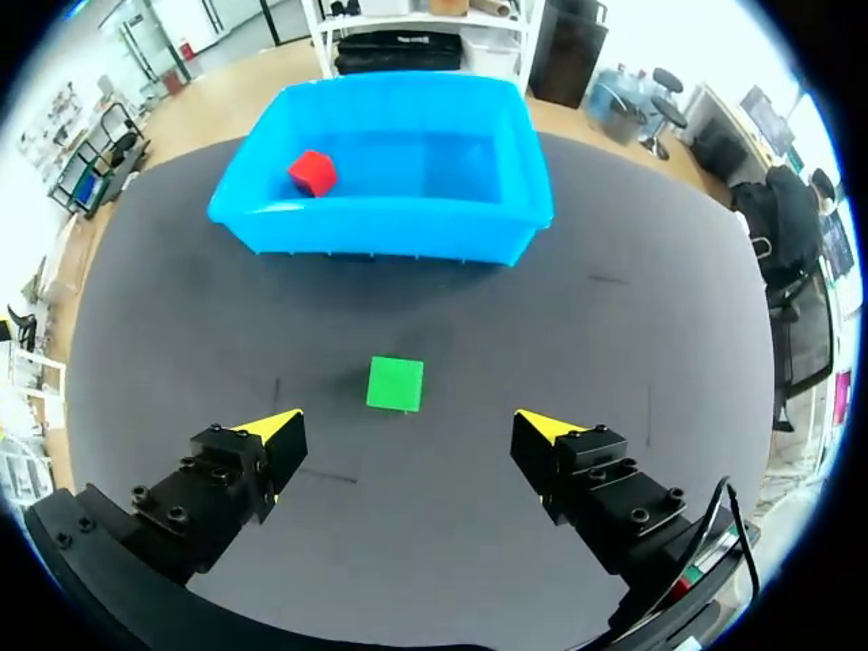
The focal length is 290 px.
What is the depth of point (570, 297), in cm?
20.2
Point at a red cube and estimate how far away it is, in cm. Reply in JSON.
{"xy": [313, 172], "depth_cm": 20.6}
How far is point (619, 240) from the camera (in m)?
0.22
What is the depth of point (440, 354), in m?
0.19
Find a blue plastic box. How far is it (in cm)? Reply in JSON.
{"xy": [393, 224], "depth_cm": 16.9}
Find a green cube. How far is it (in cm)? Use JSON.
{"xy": [396, 383], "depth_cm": 16.2}
